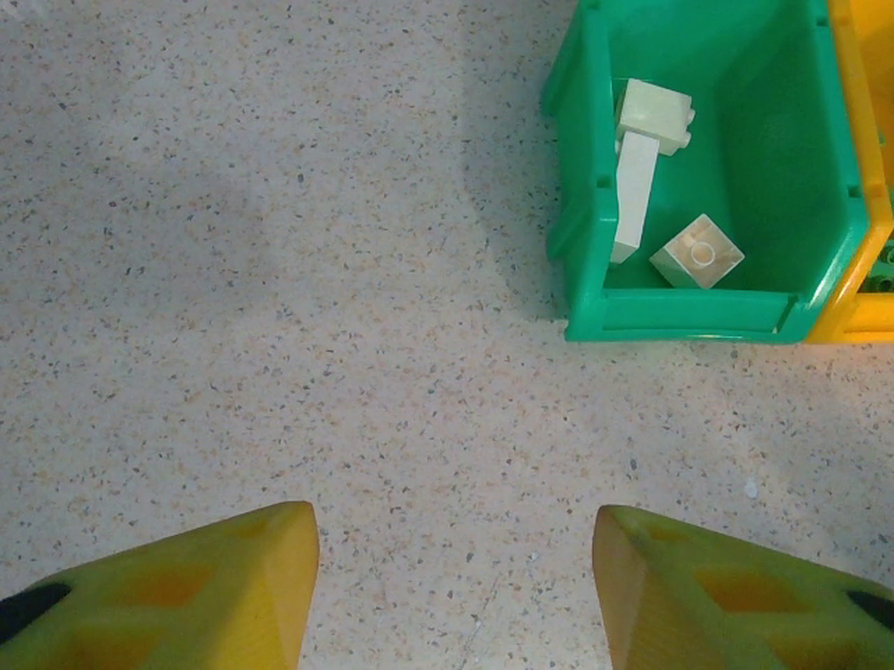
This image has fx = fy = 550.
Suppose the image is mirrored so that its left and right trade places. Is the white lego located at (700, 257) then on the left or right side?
Left
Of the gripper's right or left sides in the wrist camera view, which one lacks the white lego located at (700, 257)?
Left
